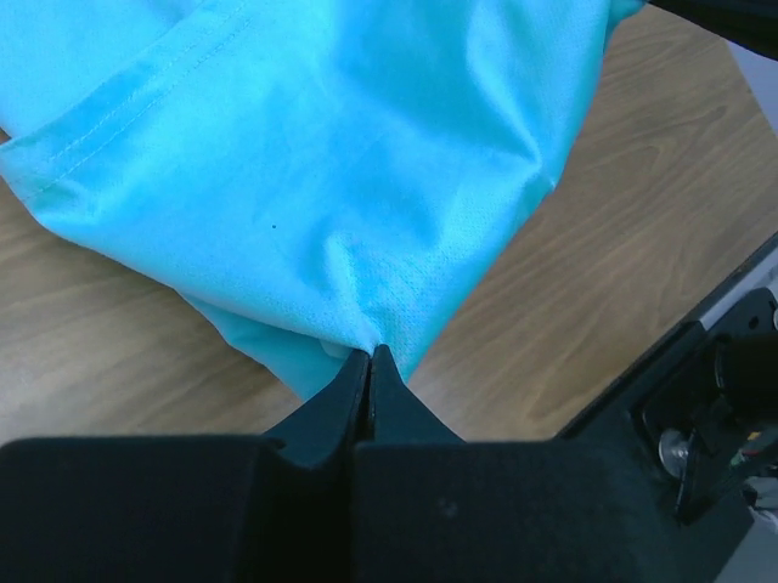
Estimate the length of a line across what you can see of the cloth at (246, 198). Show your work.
Physical span ≈ 18.8 cm
Edge pixels: (20, 198), (541, 198)
Span in the image = 541 - 20 = 521 px
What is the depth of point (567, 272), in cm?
30.0
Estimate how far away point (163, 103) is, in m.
0.193
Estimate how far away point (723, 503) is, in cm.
30.9
